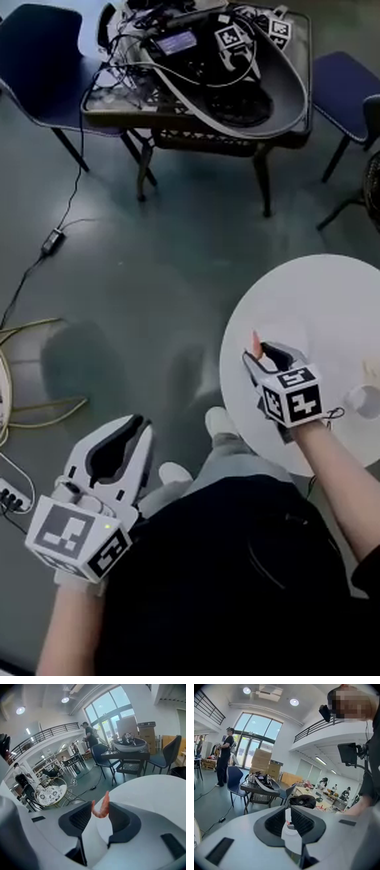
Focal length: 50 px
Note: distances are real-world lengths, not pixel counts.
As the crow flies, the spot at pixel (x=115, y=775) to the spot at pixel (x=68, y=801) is 1.31 m.
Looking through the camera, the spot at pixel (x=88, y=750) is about 4.26 m away.
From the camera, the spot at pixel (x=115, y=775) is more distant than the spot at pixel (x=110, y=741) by 0.62 m.
